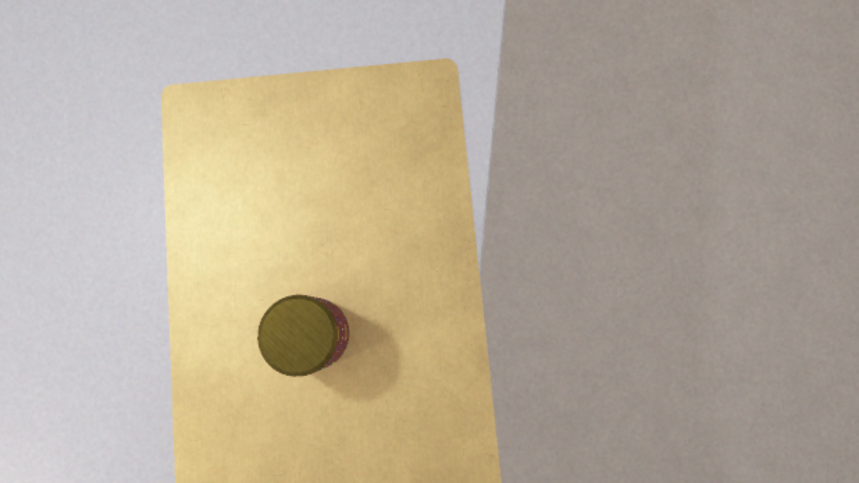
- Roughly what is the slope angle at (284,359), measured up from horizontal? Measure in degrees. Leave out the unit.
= 0
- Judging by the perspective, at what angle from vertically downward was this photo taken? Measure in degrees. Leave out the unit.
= 6
